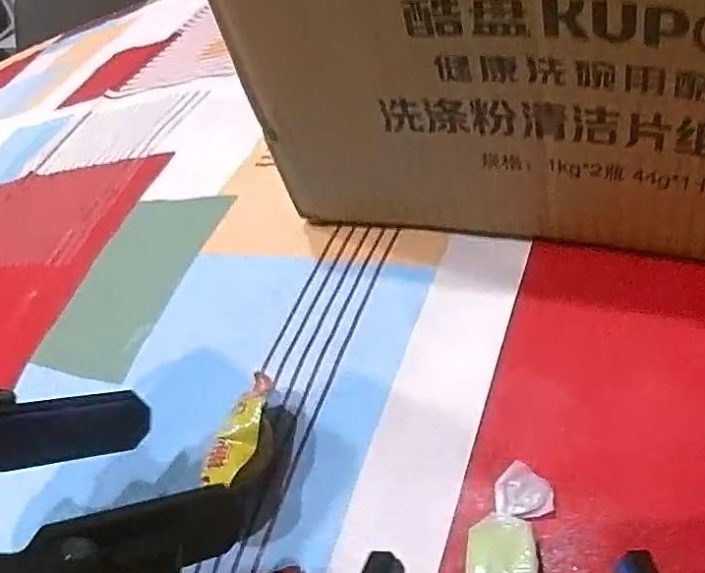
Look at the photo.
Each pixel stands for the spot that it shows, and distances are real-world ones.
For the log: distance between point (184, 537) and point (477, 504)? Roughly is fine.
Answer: It comes to 8cm.
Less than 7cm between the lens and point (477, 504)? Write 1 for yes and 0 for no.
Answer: 0
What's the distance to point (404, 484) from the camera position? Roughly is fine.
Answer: The depth is 16cm.
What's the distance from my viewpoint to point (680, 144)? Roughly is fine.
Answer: It's 15cm away.
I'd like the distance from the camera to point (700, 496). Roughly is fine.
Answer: Looks like 13cm.
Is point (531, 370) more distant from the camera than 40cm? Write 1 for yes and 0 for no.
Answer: 0
